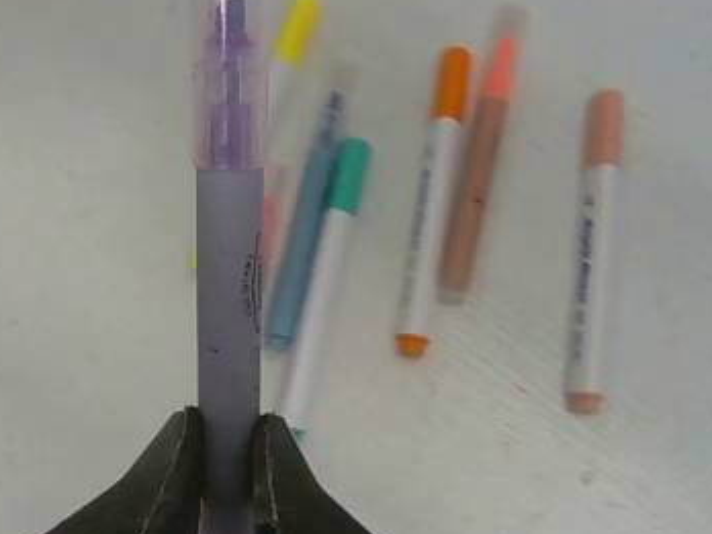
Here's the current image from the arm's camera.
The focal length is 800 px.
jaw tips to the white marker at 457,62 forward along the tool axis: 20.3 cm
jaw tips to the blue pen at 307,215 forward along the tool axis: 15.7 cm
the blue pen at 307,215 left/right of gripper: right
